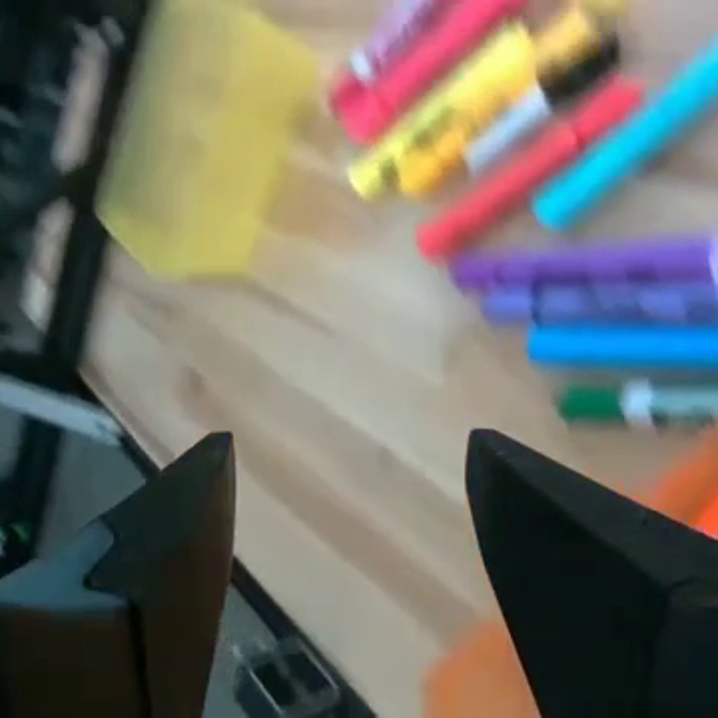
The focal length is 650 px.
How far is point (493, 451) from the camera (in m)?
0.095
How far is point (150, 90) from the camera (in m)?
0.477
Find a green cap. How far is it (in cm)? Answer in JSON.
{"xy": [587, 401], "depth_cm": 27.7}
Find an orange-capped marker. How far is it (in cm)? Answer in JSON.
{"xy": [569, 136], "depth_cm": 29.0}
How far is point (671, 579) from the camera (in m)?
0.060
